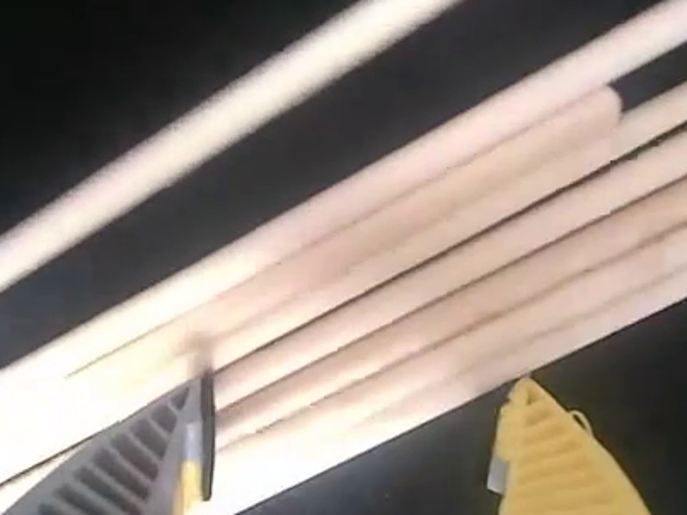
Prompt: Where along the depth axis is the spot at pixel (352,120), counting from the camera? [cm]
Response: roughly 11.5 centimetres

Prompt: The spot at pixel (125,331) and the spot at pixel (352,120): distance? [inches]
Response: roughly 1.9 inches

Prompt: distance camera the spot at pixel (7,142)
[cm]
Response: roughly 11.3 centimetres

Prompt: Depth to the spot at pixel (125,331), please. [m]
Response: roughly 0.123 metres

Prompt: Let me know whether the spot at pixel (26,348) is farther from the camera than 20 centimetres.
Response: no

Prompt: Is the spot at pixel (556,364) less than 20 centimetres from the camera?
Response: yes

